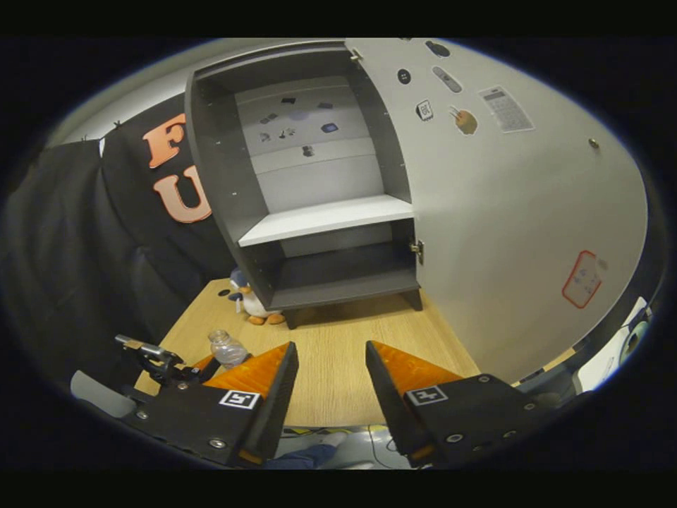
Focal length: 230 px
(1) Where along the depth axis is the point at column 203, row 339, counting from the camera?
Solution: About 53.4 cm.
(2) How far back from the lens is the point at column 348, row 192?
Solution: Its depth is about 73.2 cm.
(3) What depth would a depth sensor at the camera report for the point at column 275, row 177?
Solution: Its depth is about 67.2 cm.
(4) Camera distance of the point at column 405, row 201?
Solution: 53.5 cm from the camera.
(5) the depth at the point at column 481, row 288?
Solution: The point at column 481, row 288 sits about 25.2 cm away.
